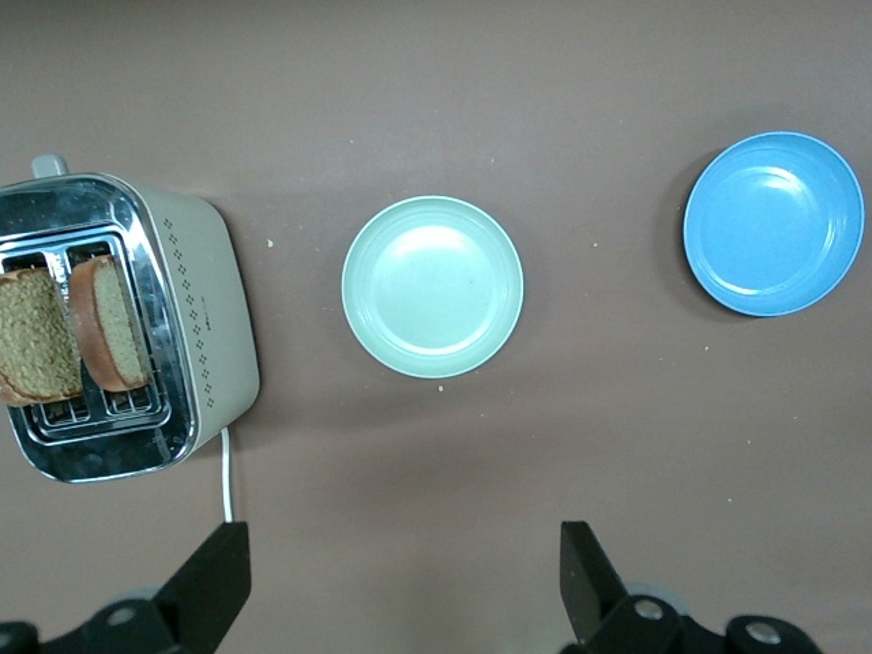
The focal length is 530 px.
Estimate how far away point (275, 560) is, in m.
0.649
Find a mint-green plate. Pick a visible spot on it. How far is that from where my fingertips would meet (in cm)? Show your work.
Where the fingertips would meet: at (407, 532), depth ≈ 16.4 cm
Mint-green plate: at (431, 273), depth ≈ 59.4 cm
Forward = object depth - fingertip depth = 59.4 - 16.4 = 43.0 cm
Right of the fingertips ≈ 0.0 cm
Down from the fingertips ≈ -12.9 cm
Total distance = √(forward² + right² + down²) = √(43.0² + 0.0² + (-12.9)²) = 44.9 cm
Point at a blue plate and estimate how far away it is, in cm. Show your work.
Pixel: (773, 218)
Opposite edges: (773, 132), (773, 315)
Size in the image = 315 - 132 = 183 px
True size ≈ 19.9 cm
Depth = focal length · true size / size in the image = 530 · 19.9 / 183 = 57.6 cm
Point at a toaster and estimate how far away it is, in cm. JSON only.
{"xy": [61, 218], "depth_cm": 41.0}
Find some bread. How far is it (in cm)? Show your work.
Pixel: (41, 371)
Opposite edges: (41, 269), (41, 402)
Size in the image = 402 - 269 = 133 px
True size ≈ 10.9 cm
Depth = focal length · true size / size in the image = 530 · 10.9 / 133 = 43.4 cm
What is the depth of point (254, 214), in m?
0.591
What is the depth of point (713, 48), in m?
0.571
